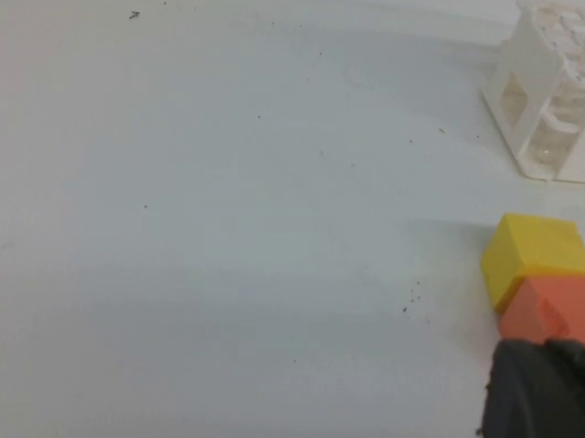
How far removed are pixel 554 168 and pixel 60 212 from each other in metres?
0.30

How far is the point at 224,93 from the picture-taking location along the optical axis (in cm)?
45.7

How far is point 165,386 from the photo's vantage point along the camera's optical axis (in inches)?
10.66

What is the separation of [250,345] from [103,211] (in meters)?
0.11

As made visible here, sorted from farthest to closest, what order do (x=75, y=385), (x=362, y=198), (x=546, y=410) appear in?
(x=362, y=198)
(x=75, y=385)
(x=546, y=410)

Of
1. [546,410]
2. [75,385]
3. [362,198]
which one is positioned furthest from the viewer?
[362,198]

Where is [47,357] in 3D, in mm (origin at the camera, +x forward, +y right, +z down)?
(274, -99, 56)

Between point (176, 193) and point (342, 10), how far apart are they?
0.30 metres

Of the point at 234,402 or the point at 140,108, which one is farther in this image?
the point at 140,108

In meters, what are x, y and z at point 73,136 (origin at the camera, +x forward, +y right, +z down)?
(0.392, -0.127, -0.048)

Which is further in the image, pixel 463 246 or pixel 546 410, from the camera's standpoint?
pixel 463 246

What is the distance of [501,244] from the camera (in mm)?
335

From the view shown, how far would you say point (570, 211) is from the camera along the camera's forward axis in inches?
15.88

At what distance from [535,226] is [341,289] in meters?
0.10

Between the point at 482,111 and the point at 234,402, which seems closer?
the point at 234,402

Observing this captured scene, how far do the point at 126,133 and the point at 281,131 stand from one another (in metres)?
0.10

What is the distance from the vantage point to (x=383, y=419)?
0.895 ft

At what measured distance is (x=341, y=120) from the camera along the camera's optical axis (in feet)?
1.49

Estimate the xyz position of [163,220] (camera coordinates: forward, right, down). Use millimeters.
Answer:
(346, -66, 1)

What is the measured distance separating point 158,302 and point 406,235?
0.455 feet

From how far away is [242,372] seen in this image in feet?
0.93

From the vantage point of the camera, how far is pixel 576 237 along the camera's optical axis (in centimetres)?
32.7

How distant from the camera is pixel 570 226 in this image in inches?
13.16
